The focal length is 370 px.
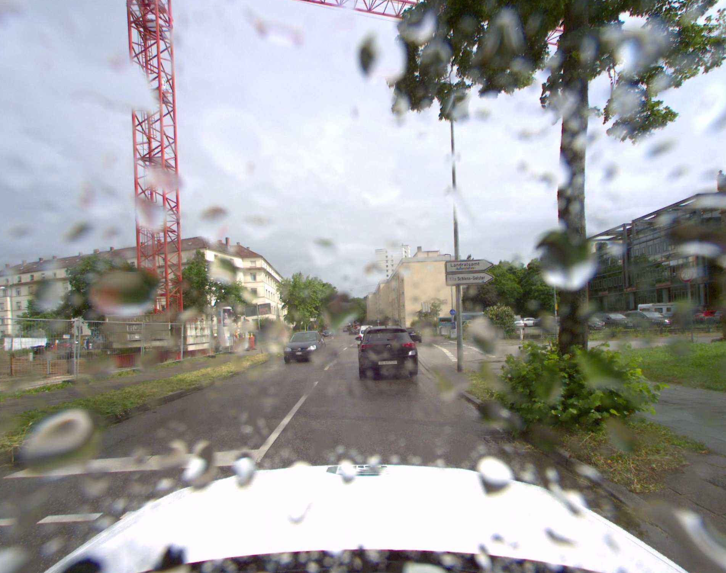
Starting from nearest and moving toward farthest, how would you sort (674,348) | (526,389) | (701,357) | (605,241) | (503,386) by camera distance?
(526,389) → (503,386) → (701,357) → (674,348) → (605,241)

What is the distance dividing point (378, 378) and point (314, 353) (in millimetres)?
8020

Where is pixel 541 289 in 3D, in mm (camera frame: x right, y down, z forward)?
(34745, 934, 73687)

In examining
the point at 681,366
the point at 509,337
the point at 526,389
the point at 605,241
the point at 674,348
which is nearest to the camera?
the point at 526,389

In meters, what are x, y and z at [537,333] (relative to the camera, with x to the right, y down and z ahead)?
(14.63, 4.05, 31.39)

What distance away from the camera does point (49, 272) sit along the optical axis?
2963 inches

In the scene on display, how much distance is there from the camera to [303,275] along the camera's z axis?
2507 inches

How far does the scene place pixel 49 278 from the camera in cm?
7510

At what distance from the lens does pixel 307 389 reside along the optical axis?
889cm

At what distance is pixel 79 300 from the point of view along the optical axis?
3834 cm

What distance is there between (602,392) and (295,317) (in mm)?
57299

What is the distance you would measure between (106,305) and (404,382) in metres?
38.8

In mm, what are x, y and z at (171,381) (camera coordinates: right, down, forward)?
(-5703, 2790, 10594)

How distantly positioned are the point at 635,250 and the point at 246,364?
235 feet

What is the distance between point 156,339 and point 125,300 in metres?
15.7

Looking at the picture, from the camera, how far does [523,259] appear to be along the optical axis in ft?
35.7

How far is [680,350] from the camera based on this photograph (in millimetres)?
11714

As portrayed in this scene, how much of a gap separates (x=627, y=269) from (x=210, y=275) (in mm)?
67477

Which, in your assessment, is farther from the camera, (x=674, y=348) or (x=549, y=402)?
(x=674, y=348)

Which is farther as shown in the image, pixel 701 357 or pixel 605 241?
pixel 605 241

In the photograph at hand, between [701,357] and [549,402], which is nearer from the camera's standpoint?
[549,402]

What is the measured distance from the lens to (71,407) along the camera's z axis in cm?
698

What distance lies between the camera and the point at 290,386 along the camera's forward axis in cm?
969
